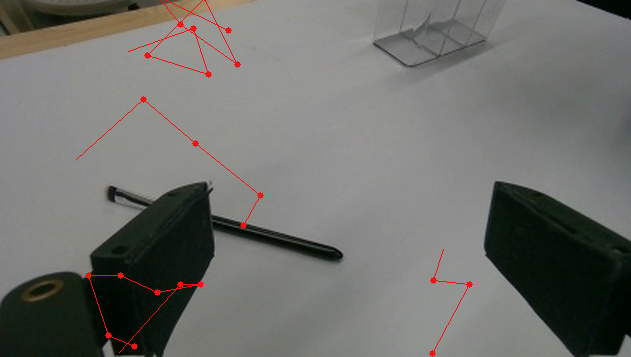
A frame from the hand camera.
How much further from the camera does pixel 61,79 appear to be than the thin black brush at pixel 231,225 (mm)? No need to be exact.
About 85 mm

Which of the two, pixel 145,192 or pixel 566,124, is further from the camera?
Pixel 566,124

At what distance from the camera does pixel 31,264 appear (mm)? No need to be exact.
About 173 mm

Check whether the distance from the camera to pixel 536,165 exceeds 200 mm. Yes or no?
Yes

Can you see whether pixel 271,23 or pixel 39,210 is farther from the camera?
Pixel 271,23

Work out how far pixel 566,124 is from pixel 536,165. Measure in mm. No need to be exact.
About 69 mm

